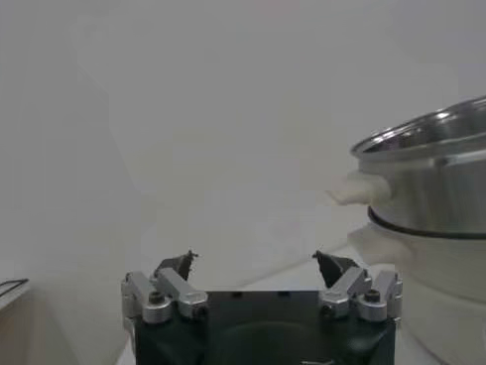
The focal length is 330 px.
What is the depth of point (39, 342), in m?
0.68
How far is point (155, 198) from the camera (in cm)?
64.8
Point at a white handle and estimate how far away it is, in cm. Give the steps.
Position in the image: (365, 189)
Edge pixels: (336, 188), (390, 188)
Apparent span = 390 - 336 = 54 px
Actual span: about 4.7 cm
Distance = focal length * actual span / apparent span = 330 * 4.7 / 54 = 28.7 cm
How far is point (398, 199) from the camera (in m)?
0.28
